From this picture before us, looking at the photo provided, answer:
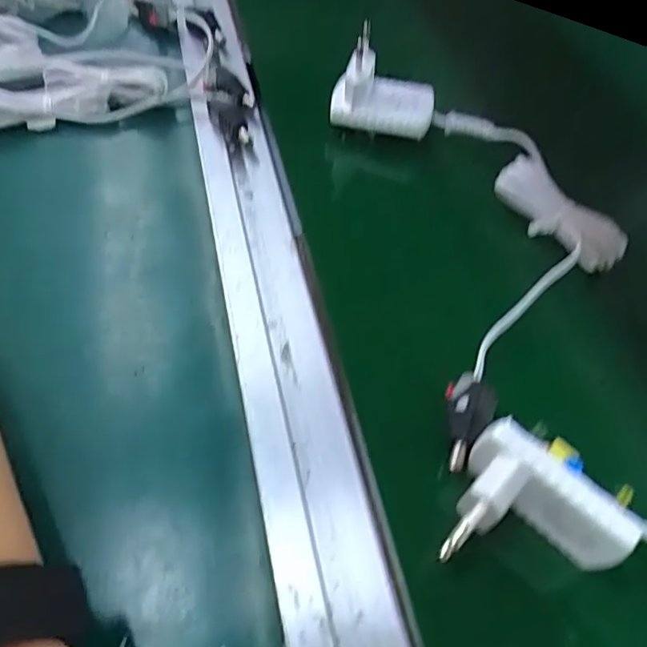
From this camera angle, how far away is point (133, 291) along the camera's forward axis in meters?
0.273

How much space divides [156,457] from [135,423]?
20 millimetres

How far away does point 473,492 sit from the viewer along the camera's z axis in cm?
20.5

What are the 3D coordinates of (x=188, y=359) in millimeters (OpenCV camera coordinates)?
(-60, 16, 260)

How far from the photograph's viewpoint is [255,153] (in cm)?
32.6

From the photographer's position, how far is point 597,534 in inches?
7.83

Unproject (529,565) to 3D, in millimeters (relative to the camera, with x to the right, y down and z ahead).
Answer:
(86, 101, 243)

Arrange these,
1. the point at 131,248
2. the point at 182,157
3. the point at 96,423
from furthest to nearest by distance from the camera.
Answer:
the point at 182,157 → the point at 131,248 → the point at 96,423

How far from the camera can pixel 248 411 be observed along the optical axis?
10.51 inches

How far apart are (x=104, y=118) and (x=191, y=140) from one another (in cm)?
5.3

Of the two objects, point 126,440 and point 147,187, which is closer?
point 126,440

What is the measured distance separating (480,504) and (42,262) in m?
0.233

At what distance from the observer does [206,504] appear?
11.16 inches

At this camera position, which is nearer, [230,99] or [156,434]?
[156,434]

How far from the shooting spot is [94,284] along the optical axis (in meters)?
0.275

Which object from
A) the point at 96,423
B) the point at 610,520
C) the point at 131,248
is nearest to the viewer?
the point at 610,520

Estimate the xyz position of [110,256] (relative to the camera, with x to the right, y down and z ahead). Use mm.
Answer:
(-104, -33, 285)

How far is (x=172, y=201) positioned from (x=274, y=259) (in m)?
0.066

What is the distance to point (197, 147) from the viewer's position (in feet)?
1.101

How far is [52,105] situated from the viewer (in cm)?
34.1

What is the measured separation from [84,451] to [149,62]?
0.803 feet

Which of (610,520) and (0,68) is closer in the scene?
(610,520)

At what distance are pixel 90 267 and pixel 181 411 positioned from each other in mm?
85
